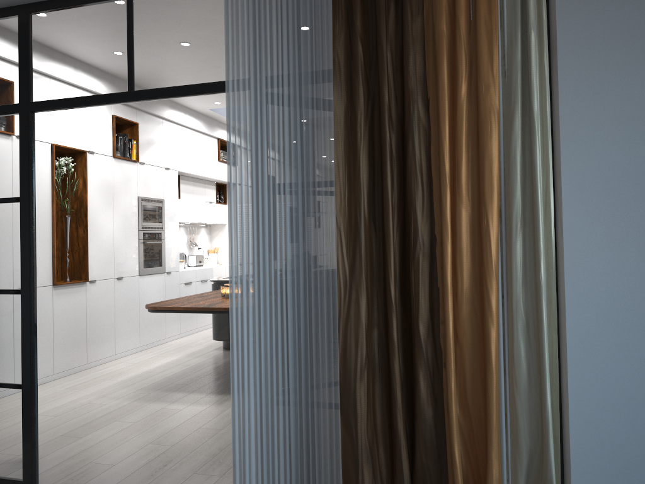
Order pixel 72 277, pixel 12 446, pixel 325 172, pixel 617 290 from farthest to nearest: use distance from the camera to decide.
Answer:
1. pixel 72 277
2. pixel 12 446
3. pixel 325 172
4. pixel 617 290

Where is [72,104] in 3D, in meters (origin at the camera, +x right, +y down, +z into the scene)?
(-1.35, -0.66, 3.02)

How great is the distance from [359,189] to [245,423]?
113cm

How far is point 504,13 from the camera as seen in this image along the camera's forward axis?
2150mm

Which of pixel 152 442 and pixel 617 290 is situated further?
pixel 152 442

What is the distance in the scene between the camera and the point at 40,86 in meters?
3.09

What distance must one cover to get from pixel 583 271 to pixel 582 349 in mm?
295

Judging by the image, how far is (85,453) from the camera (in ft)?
11.9

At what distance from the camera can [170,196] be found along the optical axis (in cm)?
781

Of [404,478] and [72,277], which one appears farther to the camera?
[72,277]

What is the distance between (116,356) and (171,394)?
190 centimetres

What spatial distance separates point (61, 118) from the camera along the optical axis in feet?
19.1

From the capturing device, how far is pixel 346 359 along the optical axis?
214cm

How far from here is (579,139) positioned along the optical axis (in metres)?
2.12

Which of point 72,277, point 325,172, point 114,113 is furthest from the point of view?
point 114,113

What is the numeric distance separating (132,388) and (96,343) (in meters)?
1.27

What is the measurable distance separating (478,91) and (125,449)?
3.16 metres

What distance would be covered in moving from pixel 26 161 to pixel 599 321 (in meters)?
2.95

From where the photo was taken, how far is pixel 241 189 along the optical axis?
2453 millimetres

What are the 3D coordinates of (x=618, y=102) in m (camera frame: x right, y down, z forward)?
(1.11, -0.47, 2.09)

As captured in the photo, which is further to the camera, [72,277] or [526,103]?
[72,277]

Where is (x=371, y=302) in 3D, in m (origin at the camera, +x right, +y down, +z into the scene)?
(0.19, 0.29, 2.19)

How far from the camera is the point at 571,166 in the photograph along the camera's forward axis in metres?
2.13
